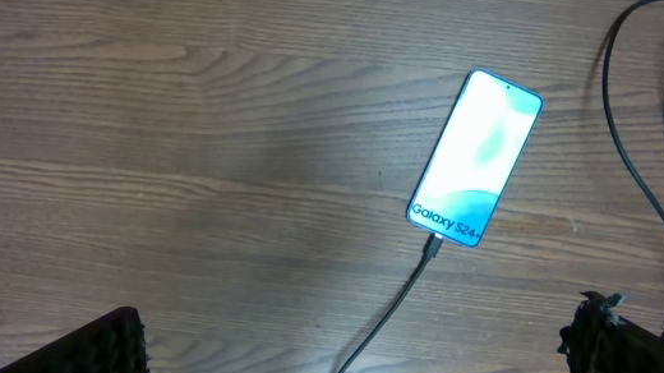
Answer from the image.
The distance between the camera and the surface at (118, 207) comes out to 40.9 cm.
The camera is separated from the surface at (487, 153) by 38.7 cm.
The vector from the surface at (482, 254) to the surface at (224, 60) has a length of 31.1 cm.
Judging by eye, the surface at (528, 50) is 38.7 cm from the camera.
Going straight from the surface at (528, 50) to the surface at (289, 330) covers 35.6 cm.
The range from the camera to the surface at (322, 234) is 40.5 cm.
Between the surface at (118, 207) and the surface at (322, 234), the distance is 20.1 cm.
The surface at (482, 254) is at a depth of 40.1 cm.
